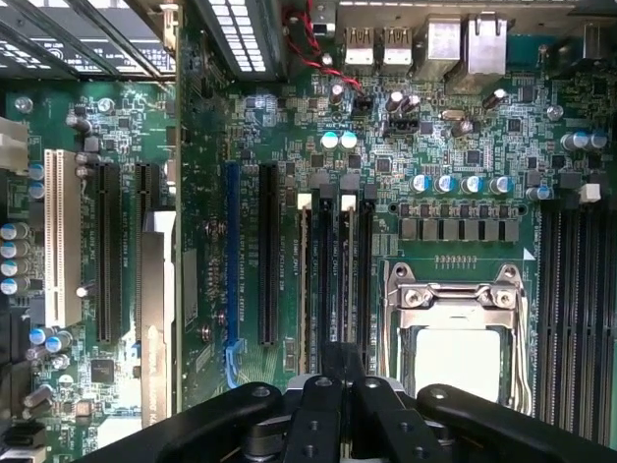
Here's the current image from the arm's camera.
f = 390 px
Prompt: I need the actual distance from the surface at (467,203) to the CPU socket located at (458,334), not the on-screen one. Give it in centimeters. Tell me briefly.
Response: Around 6.6 cm.

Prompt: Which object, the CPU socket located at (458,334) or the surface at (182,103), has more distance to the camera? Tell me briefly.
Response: It's the CPU socket located at (458,334).

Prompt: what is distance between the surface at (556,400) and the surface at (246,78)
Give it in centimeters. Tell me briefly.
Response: About 22.9 cm, straight-line.

